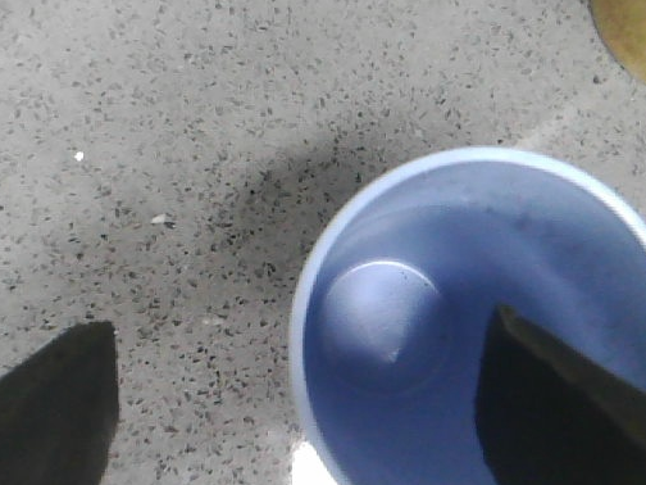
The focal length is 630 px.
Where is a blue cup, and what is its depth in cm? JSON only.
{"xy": [468, 230], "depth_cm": 17.5}
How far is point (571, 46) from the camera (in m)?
0.243
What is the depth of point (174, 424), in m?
0.214
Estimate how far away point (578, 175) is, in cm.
12.7
